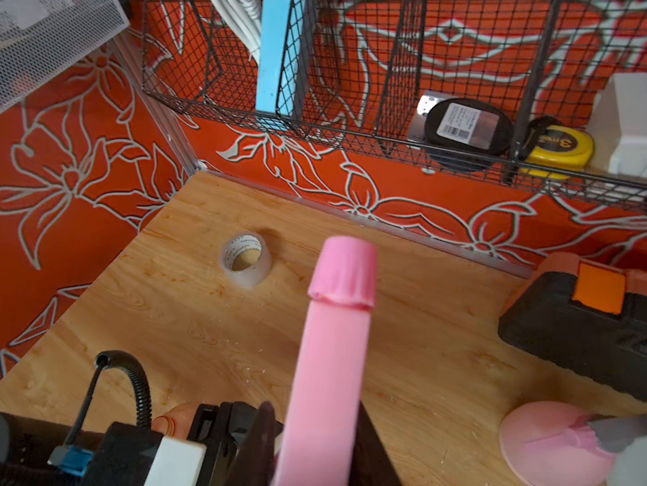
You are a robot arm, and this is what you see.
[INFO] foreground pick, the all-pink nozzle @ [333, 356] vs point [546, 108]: The all-pink nozzle @ [333, 356]
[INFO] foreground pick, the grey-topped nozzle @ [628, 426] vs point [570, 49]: The grey-topped nozzle @ [628, 426]
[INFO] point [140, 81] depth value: 65.1 cm
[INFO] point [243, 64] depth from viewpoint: 49.5 cm
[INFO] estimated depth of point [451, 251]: 57.2 cm
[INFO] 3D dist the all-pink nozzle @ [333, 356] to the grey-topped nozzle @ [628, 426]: 30.4 cm
